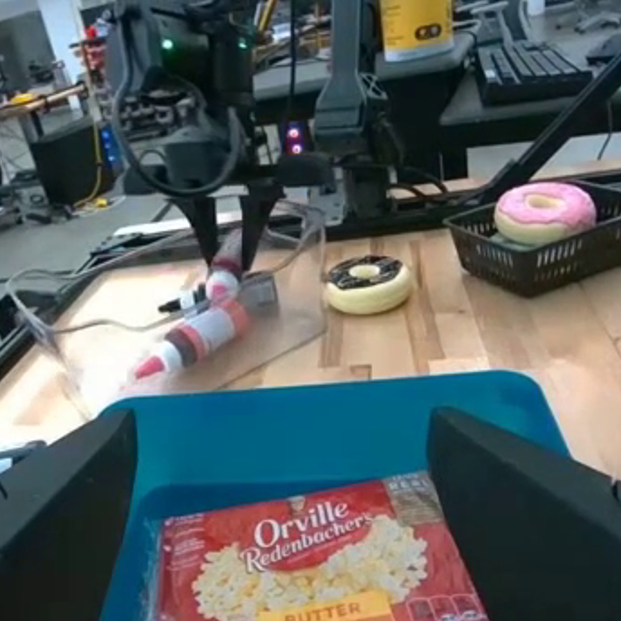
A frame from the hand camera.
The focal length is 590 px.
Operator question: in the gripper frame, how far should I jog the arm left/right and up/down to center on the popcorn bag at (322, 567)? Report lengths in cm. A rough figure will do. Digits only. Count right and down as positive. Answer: [3, 16]
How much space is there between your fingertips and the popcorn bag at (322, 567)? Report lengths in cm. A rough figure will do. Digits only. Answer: 21
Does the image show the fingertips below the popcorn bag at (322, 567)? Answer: no
